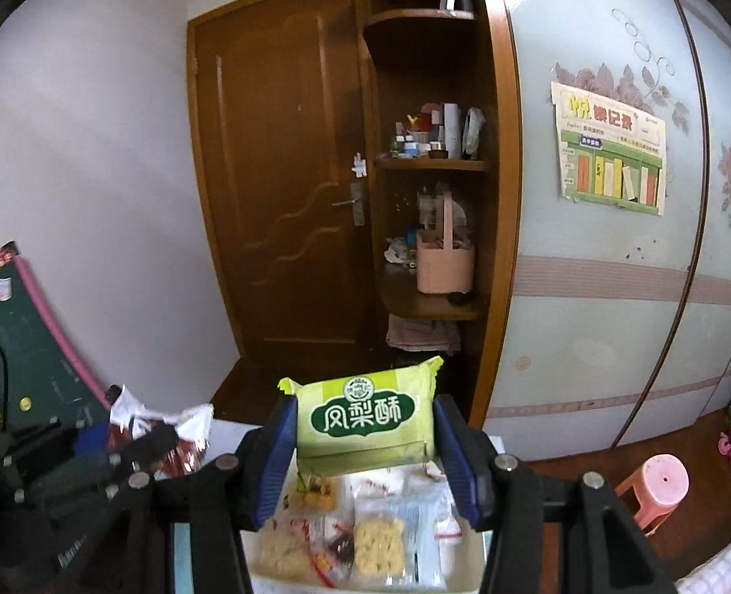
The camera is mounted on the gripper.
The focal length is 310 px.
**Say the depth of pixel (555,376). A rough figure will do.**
Close to 848 mm.

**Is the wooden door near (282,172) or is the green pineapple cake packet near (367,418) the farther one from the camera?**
The wooden door.

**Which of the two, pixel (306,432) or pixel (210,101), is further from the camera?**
I think pixel (210,101).

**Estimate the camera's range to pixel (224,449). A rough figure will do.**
Looks like 509 mm.

